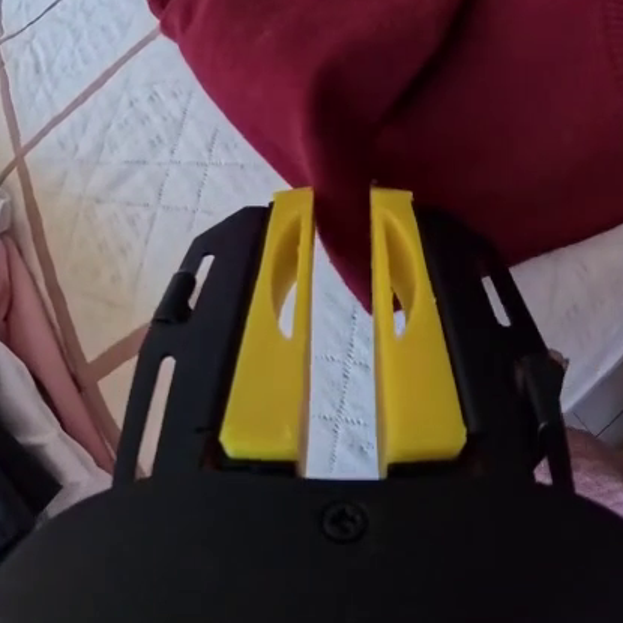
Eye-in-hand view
Question: I want to know how far the spot at (x=122, y=322) is from the camera. Use a full sentence.
Answer: The distance from the camera to the spot at (x=122, y=322) is 250 mm.

Question: Tell me which of the spot at (x=135, y=66) and the spot at (x=30, y=400) is more distant from the lens. Use a full sentence.
Answer: Of the spot at (x=135, y=66) and the spot at (x=30, y=400), the one with the larger depth is the spot at (x=135, y=66).

Question: How much distance separates the camera from the spot at (x=30, y=62)? Use a full sentence.
Answer: The camera sees the spot at (x=30, y=62) at a depth of 341 mm.

Question: How far back from the lens is the spot at (x=416, y=95)? Use a full sentence.
Answer: The camera sees the spot at (x=416, y=95) at a depth of 206 mm.

